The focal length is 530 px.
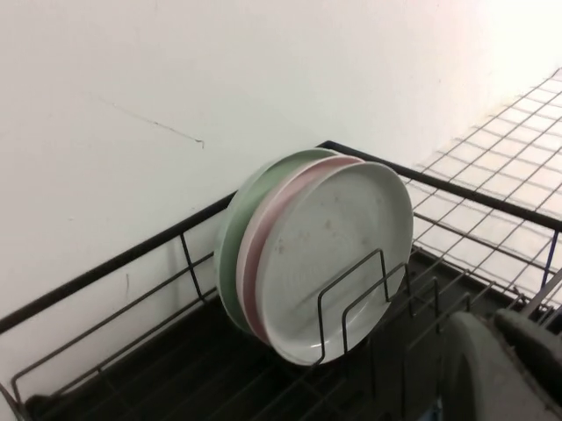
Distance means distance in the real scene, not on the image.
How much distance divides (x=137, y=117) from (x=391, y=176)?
0.717 feet

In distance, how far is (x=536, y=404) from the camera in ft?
0.258

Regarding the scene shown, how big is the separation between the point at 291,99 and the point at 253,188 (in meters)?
0.136

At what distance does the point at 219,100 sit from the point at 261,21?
0.253 feet

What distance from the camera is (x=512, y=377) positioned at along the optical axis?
0.086 meters

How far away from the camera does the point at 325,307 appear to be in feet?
1.595

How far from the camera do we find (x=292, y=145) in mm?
560

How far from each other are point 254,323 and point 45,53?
0.249m

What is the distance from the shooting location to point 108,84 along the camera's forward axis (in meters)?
0.394

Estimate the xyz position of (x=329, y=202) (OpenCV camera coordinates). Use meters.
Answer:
(0.040, -0.012, 0.457)

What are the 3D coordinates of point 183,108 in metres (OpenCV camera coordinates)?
(-0.083, -0.090, 0.448)

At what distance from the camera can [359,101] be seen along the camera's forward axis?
61.0 cm

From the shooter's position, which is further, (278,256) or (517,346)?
(278,256)

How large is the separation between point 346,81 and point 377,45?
0.183 ft

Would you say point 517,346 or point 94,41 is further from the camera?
point 94,41

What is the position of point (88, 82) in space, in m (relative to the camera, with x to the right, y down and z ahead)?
(-0.139, -0.095, 0.383)

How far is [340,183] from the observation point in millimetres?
451

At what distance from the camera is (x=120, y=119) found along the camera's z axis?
0.413 m

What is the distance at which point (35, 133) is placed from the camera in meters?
0.372

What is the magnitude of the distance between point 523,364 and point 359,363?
1.376ft
